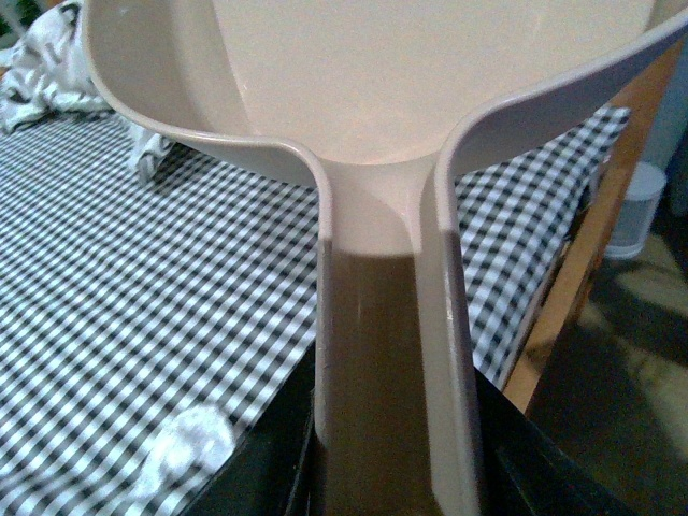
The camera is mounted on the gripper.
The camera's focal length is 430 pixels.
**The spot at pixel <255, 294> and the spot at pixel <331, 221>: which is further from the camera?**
the spot at pixel <255, 294>

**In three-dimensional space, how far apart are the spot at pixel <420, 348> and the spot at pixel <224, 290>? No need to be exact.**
37 cm

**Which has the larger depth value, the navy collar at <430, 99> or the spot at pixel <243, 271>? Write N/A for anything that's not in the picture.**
N/A

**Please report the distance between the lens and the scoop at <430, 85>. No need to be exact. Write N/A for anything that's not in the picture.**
17 cm

